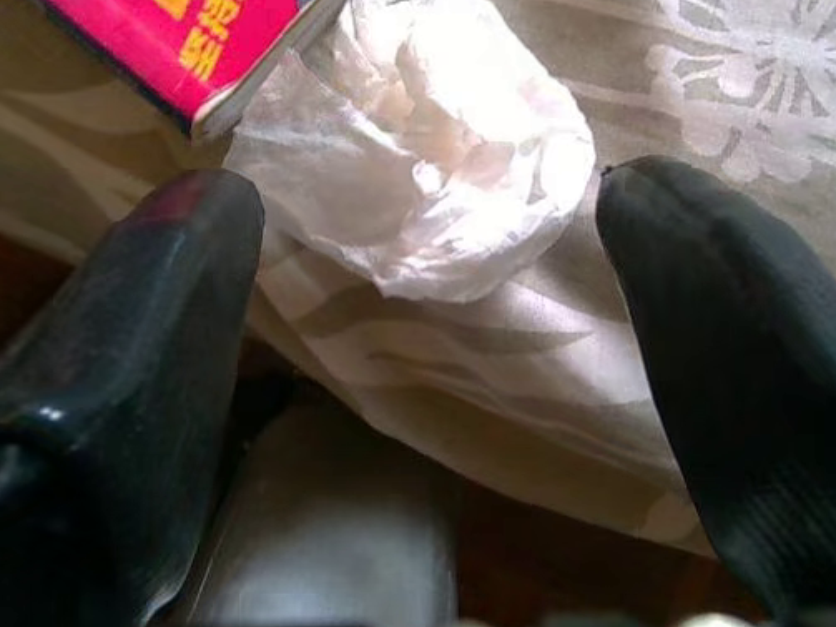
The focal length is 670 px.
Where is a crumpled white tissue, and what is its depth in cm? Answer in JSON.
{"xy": [426, 165], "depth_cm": 11.1}
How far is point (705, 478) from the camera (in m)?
0.074
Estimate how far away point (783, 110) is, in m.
0.122
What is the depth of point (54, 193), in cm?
13.9
